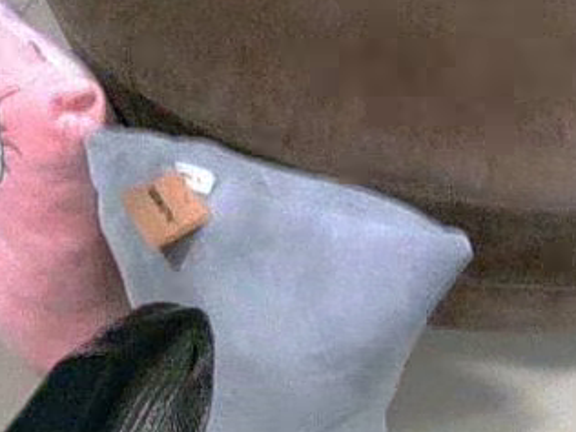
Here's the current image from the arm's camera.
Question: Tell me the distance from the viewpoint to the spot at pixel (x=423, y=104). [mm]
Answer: 517

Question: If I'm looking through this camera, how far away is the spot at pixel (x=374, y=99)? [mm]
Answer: 527

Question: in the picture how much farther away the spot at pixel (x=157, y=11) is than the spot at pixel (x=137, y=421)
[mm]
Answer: 527

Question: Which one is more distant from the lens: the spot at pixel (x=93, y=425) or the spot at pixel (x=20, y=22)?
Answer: spot at pixel (x=20, y=22)

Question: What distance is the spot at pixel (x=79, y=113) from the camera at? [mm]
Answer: 634

